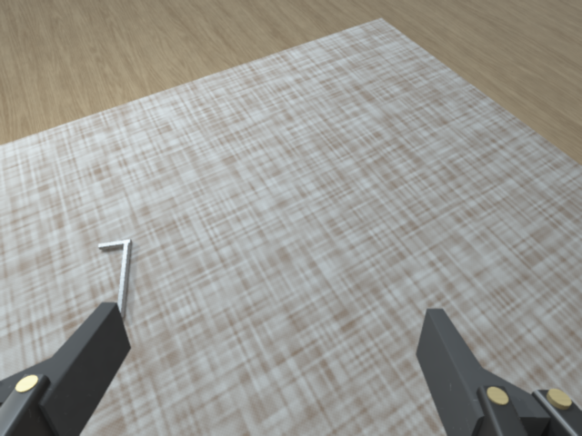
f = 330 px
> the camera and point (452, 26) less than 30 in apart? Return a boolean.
False
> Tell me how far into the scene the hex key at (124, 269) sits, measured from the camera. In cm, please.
~24.0 cm
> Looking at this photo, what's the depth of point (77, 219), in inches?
~10.5 in
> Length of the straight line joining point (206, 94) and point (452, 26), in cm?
~165.5 cm
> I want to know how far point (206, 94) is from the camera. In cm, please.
~34.8 cm
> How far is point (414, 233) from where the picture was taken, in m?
~0.260 m
